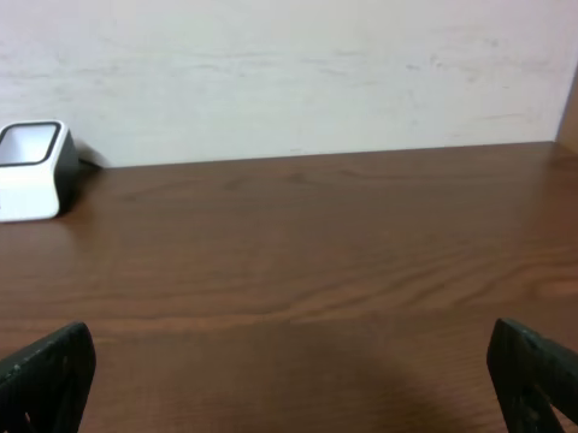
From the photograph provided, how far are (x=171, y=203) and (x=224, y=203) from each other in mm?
67

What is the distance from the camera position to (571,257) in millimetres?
382

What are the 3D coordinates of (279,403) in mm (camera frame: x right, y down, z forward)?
(-6, 125, 259)

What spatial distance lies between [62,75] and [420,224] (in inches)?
19.43

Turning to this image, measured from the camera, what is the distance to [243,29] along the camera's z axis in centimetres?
50.2

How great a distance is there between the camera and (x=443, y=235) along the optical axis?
0.421 meters

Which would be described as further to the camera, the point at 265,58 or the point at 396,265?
the point at 265,58

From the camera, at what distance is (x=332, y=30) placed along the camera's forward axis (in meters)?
0.514

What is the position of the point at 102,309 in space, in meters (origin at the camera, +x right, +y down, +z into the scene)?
(-0.161, 0.081, 0.336)

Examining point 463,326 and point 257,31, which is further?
point 257,31

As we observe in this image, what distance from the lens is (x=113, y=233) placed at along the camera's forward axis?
43.7cm

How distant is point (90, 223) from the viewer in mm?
458

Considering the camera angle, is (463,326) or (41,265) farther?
(41,265)

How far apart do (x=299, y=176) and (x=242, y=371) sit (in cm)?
32.1

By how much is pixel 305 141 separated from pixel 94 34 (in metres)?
0.313

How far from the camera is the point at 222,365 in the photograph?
0.939 ft

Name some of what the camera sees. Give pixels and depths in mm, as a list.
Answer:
- scanner (21, 171): 432 mm

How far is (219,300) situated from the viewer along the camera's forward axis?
344mm
